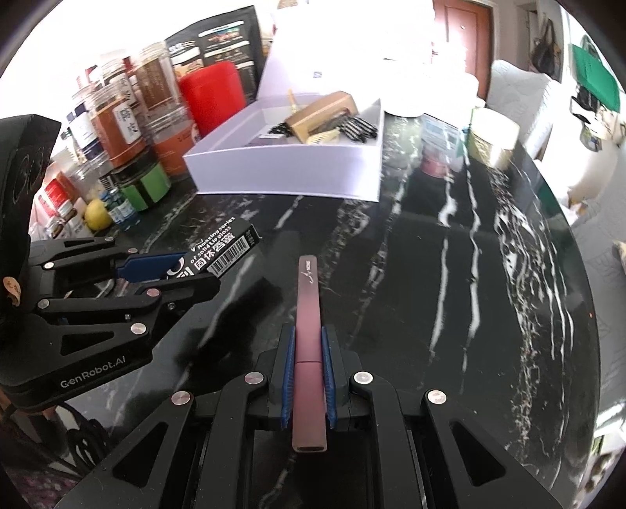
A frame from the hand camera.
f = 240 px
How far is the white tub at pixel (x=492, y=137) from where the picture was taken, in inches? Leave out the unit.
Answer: 11.6
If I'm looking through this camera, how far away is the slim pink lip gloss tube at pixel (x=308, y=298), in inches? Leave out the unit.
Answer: 5.2
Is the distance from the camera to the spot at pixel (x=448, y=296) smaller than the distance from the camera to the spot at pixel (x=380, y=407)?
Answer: no
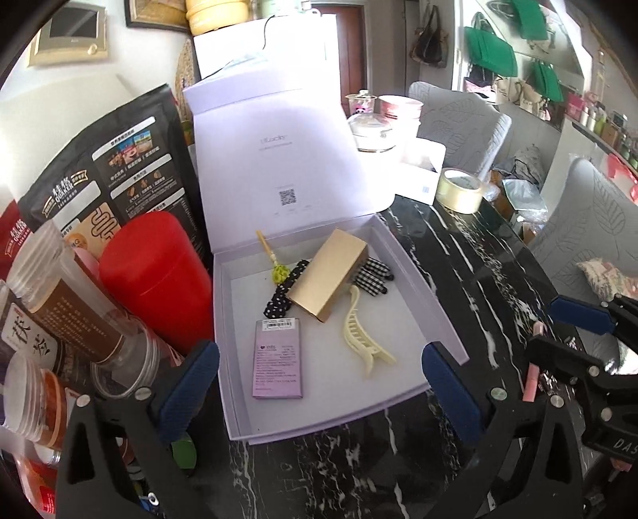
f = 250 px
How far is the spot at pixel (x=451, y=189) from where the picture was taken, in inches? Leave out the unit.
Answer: 15.4
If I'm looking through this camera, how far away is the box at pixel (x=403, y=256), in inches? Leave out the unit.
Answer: 10.8
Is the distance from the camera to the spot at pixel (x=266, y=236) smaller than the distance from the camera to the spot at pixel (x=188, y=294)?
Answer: no
